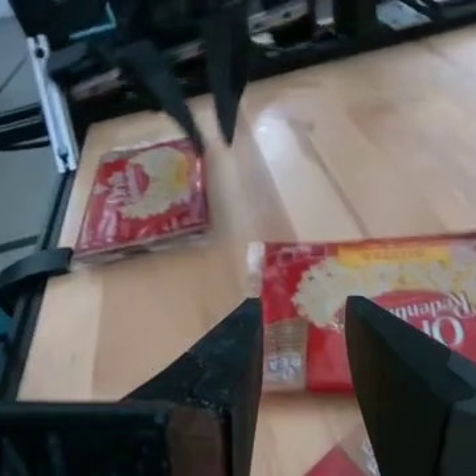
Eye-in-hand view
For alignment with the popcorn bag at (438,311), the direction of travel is right.
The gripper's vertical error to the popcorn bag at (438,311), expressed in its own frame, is 53 mm down.
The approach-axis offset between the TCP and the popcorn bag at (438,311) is 91 mm.
